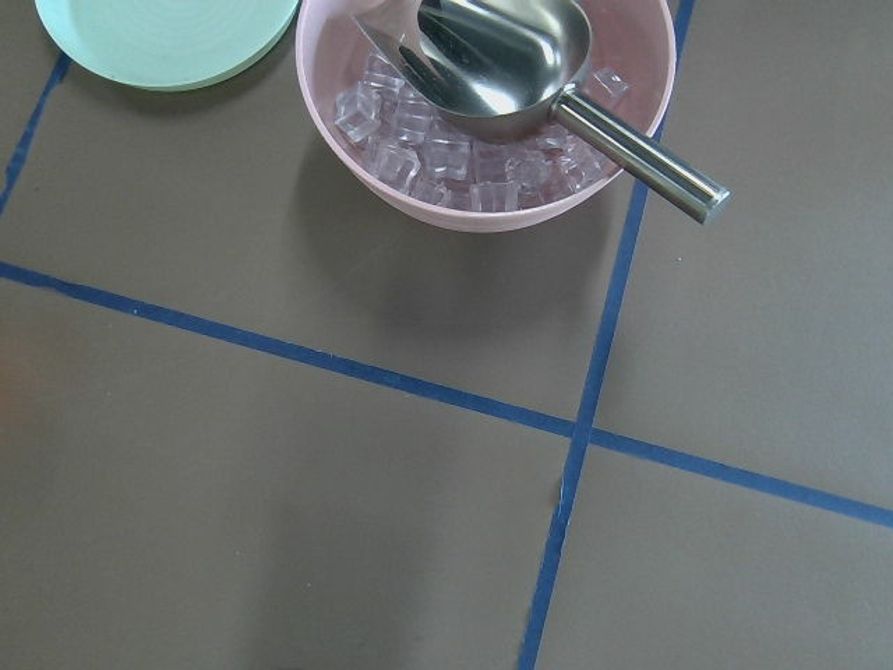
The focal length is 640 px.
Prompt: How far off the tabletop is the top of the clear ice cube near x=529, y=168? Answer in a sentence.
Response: Its top is 0.055 m up.

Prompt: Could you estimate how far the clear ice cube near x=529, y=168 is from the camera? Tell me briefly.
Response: 0.371 m.

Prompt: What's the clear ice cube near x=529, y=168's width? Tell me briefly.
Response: About 0.024 m, judging by the image.

